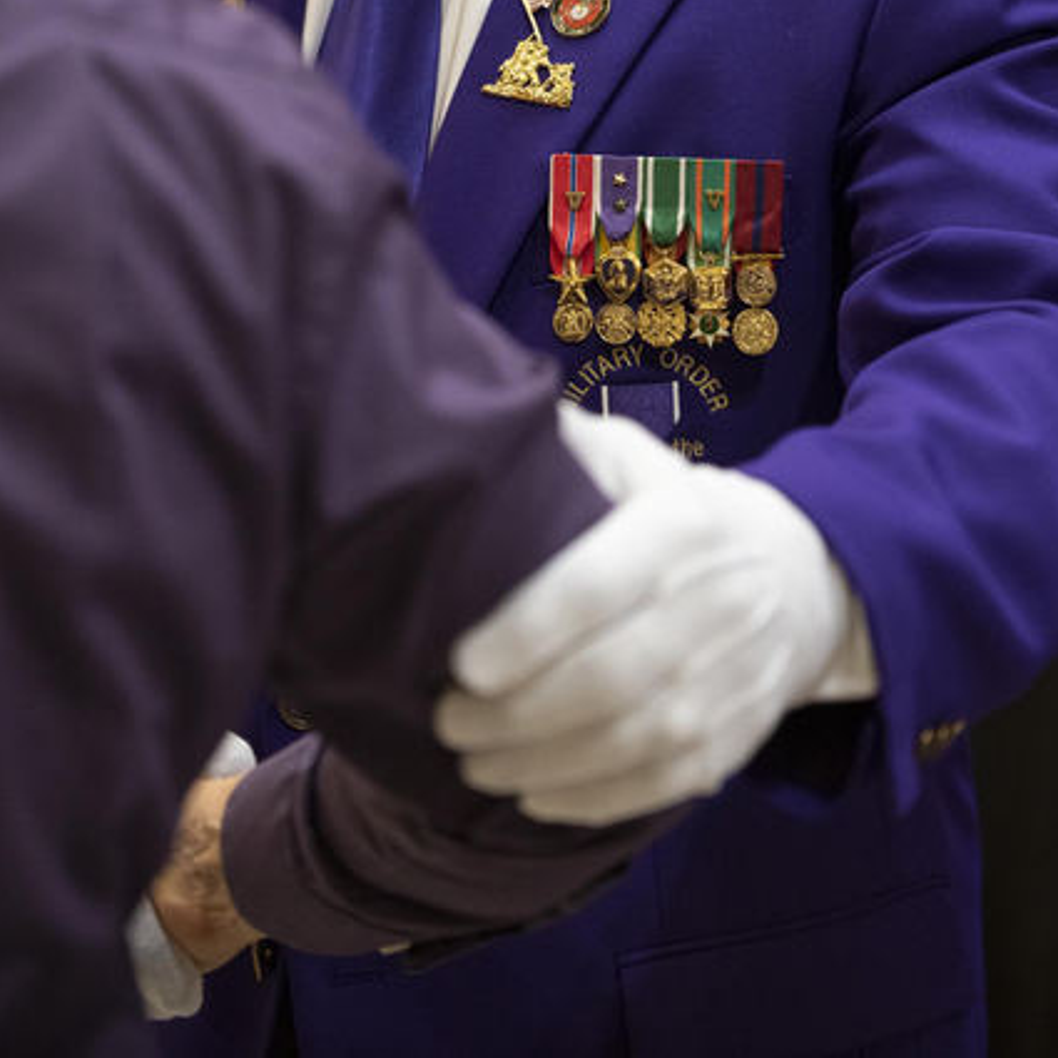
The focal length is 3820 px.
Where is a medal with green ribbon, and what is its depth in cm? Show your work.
Location: (710, 250)
Edges: (705, 158), (710, 347)
Apparent size = √((710 - 705)² + (347 - 158)²) = 189 px
Real size ≈ 6.2 cm
Depth = focal length · real size / apparent size = 3820 · 6.2 / 189 = 125.3 cm
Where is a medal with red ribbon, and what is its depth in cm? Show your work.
Location: (758, 252)
Edges: (755, 354), (760, 163)
Apparent size = √((760 - 755)² + (354 - 163)²) = 191 px
Real size ≈ 6.3 cm
Depth = focal length · real size / apparent size = 3820 · 6.3 / 191 = 126.0 cm
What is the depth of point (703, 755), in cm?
100.5
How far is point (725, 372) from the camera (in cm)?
124.9
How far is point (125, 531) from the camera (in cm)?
87.8
